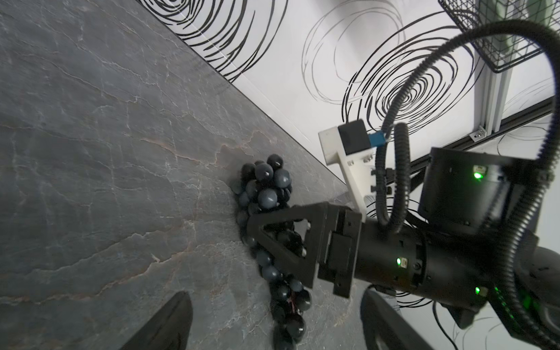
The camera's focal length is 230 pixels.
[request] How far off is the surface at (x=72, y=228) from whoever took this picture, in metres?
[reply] approximately 0.127 metres
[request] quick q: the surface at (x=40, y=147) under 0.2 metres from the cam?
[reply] yep
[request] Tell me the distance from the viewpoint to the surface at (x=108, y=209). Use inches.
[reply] approximately 5.8 inches
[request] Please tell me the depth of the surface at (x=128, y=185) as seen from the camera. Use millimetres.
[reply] approximately 163 millimetres
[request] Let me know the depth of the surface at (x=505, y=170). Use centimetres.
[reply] approximately 15.5 centimetres
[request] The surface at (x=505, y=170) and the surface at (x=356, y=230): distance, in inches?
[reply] approximately 4.2 inches
